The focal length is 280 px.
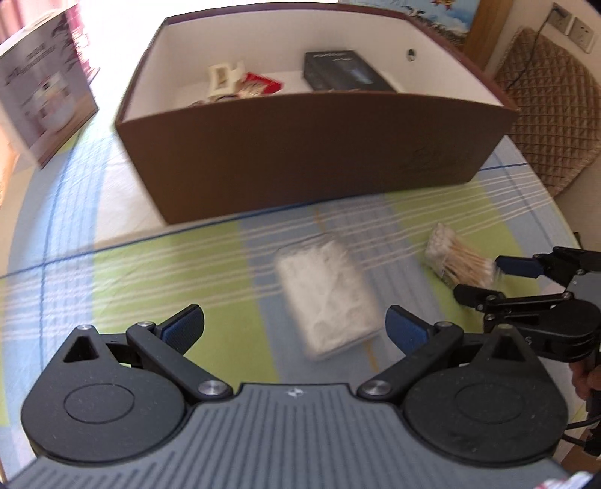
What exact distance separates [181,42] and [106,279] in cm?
29.8

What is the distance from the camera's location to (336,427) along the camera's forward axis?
4.8 centimetres

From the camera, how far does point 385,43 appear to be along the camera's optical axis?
335 millimetres

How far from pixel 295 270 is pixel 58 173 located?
0.330 meters

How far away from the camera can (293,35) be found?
308 millimetres

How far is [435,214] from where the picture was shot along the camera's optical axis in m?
0.264

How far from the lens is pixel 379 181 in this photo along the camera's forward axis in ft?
0.812

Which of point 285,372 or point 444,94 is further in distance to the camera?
point 444,94

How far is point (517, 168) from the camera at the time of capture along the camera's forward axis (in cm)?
32.0

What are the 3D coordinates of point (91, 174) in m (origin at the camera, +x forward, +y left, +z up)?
(0.259, 0.239, 0.076)

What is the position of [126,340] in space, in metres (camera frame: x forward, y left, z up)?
(0.083, 0.061, -0.036)

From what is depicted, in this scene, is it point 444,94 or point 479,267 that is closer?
point 479,267

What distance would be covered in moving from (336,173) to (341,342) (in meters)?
0.132

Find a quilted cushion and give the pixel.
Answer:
[552,109]

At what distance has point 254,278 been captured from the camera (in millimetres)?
221

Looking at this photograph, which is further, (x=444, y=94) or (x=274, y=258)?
(x=444, y=94)

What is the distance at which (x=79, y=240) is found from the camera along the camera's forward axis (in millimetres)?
221

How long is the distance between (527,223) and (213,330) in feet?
1.247
